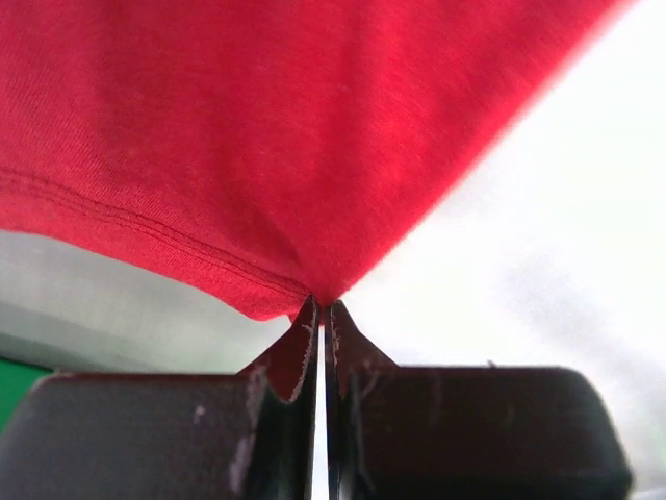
The point at 471,411 is at a depth of 1.3 in.
The point at 22,200 and the point at 117,270 sit about 1.6 in from each other.
The point at 117,270 has a depth from the camera of 6.2 in.
From where the picture was taken, the point at 23,260 is about 6.2 in away.
Judging by eye, the point at 613,410 is 8.9 in from the camera.
The point at 22,200 appears at a camera distance of 5.1 in.
The depth of the point at 468,288 is 6.1 in.
A string stretched from the point at 23,260 to the point at 468,288 would measure 6.8 in.
